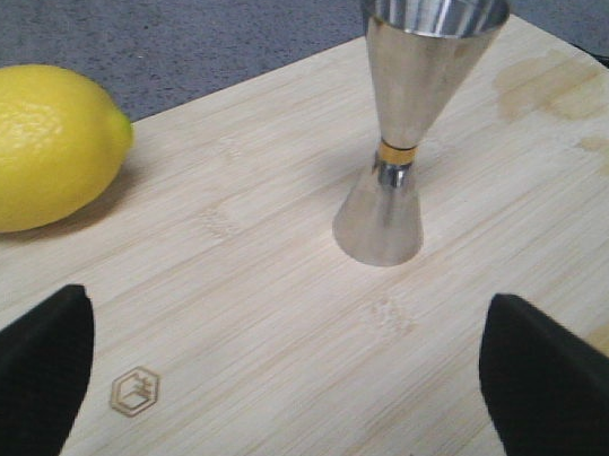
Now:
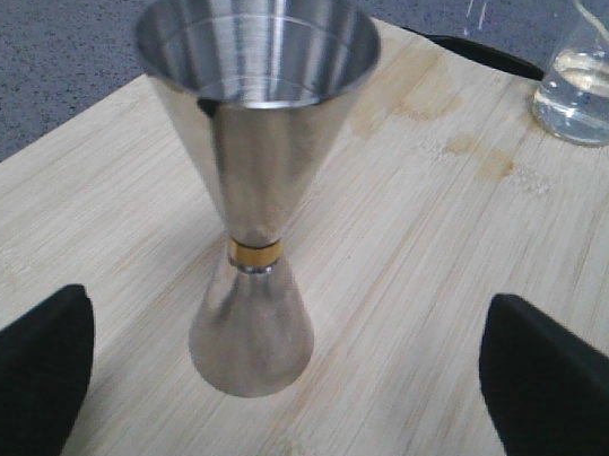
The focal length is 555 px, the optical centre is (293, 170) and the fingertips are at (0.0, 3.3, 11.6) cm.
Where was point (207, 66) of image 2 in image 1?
[397, 21]
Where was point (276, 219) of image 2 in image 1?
[415, 124]
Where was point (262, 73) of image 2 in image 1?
[426, 30]
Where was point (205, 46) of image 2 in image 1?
[399, 9]
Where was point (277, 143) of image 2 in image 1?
[422, 62]
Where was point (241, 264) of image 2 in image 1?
[384, 161]
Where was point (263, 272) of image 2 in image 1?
[397, 170]
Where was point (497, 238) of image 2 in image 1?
[599, 218]
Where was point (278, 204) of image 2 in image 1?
[416, 113]
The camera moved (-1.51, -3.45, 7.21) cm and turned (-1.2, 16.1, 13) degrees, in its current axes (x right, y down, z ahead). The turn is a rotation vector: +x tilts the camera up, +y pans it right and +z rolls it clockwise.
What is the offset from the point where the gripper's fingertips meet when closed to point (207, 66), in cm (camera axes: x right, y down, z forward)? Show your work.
Match in image 1: (397, 21)
Lens distortion: small
Corrected for the turn = (397, 21) rotated by (1.2, -16.1, -13) degrees = (204, 7)
Shift in y = 7 − 66 = -59 px
Pixels from centre = 7 − 170 = -163 px
Depth = (focal length × move down − pixels from centre × move ahead) / shift = (555 × (-3.45) − (-163) × 7.21) / (-59) = (-1914.75 − (-1175.23)) / (-59) = -739.52 / (-59) = 12.5 cm
Right of the camera = (x − centre x) × depth / focal length = (207 − 293) × 12.5 / 555 = -1.9 cm
Down from the camera = (y − centre y) × depth / focal length = (66 − 170) × 12.5 / 555 = -2.3 cm
From the fingertips = (right, down, depth) − fingertips = (-1.9, -2.3, 12.5) − (0.0, 3.3, 11.6) = (-1.9, -5.6, 0.9) cm
Would the fingertips close on that exact spot? no
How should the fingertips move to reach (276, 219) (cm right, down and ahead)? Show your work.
Match in image 1: (415, 124)
Lens distortion: small
Corrected for the turn = (415, 124) rotated by (1.2, -16.1, -13) degrees = (244, 105)
Shift in y = 105 − 219 = -114 px
Pixels from centre = 105 − 170 = -65 px
Depth = (focal length × move down − pixels from centre × move ahead) / shift = (555 × (-3.45) − (-65) × 7.21) / (-114) = (-1914.75 − (-468.65)) / (-114) = -1446.1 / (-114) = 12.7 cm
Right of the camera = (x − centre x) × depth / focal length = (276 − 293) × 12.7 / 555 = -0.4 cm
Down from the camera = (y − centre y) × depth / focal length = (219 − 170) × 12.7 / 555 = 1.1 cm
From the fingertips = (right, down, depth) − fingertips = (-0.4, 1.1, 12.7) − (0.0, 3.3, 11.6) = (-0.4, -2.2, 1.1) cm
Would the fingertips close on that exact spot? no
